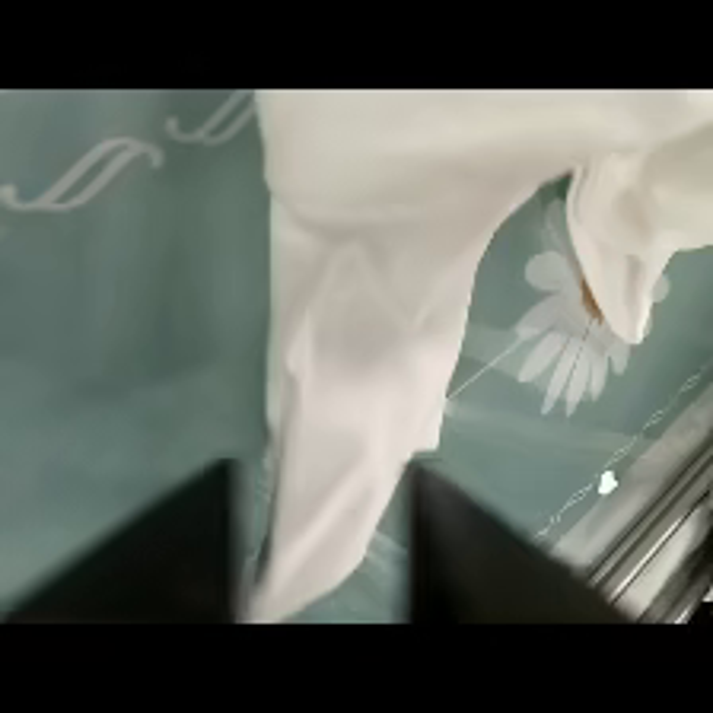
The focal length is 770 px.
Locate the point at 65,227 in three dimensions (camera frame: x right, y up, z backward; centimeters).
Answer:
(-5.1, 2.7, -14.5)

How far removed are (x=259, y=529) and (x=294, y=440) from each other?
1.13 inches

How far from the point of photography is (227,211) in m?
0.17

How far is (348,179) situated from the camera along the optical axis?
0.19 metres

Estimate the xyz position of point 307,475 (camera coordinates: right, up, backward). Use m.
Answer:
(-0.007, -0.030, -0.213)

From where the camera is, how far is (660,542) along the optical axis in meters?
0.43

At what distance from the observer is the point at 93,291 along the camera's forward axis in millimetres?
153

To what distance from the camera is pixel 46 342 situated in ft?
0.49

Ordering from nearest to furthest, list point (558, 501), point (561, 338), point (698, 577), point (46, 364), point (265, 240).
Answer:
point (46, 364) < point (265, 240) < point (561, 338) < point (558, 501) < point (698, 577)

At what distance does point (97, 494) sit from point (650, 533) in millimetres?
357

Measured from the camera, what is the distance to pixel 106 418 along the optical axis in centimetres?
16.5

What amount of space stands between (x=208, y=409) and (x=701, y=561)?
47.3 centimetres

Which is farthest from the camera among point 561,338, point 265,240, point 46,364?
point 561,338

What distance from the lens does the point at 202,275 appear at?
0.17 meters

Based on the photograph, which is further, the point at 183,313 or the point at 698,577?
the point at 698,577

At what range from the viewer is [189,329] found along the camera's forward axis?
6.79 inches

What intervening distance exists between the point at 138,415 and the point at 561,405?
0.662ft

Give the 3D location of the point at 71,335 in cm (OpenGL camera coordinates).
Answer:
(-5.2, 0.7, -15.3)

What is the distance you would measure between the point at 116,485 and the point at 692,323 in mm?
317

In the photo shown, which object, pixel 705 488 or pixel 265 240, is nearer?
pixel 265 240

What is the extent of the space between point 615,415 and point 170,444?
249 millimetres

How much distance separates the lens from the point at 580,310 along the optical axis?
30.0 cm

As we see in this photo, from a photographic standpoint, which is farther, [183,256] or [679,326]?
[679,326]
